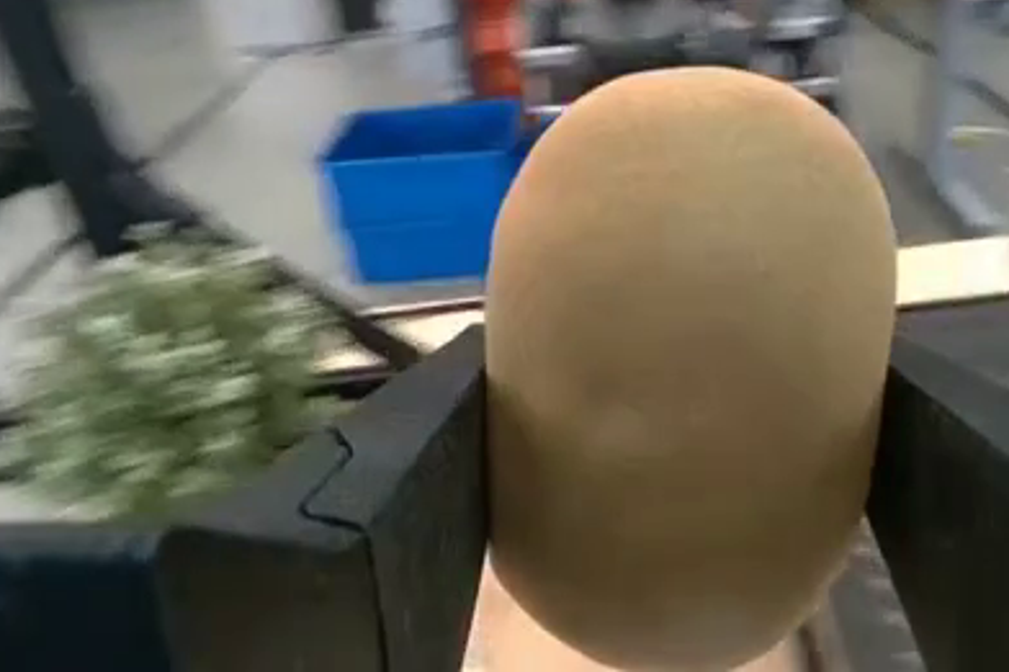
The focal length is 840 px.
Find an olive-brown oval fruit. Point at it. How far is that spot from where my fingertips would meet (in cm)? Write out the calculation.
Where the fingertips would meet: at (664, 356), depth: about 10.9 cm
Olive-brown oval fruit: at (691, 338), depth: about 8.1 cm
Ahead = object depth - fingertip depth = 8.1 - 10.9 = -2.8 cm
Right of the fingertips: about 0.0 cm
Down from the fingertips: about -0.6 cm
Total distance = sqrt(ahead^2 + right^2 + down^2) = sqrt((-2.8)^2 + 0.0^2 + (-0.6)^2) = 2.9 cm
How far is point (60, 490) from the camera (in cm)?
42.0
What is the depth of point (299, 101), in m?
3.52
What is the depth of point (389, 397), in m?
0.08
